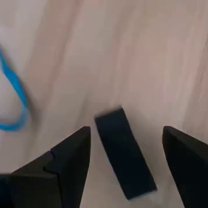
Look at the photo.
Operator: How much length does the small black clip at (123, 153) have?
Robot: 2.1 inches
Operator: I'm about to grab the small black clip at (123, 153). How wide is it?
Robot: 0.8 inches
Operator: Give me the range from the camera to the small black clip at (123, 153).
Robot: 4.4 inches
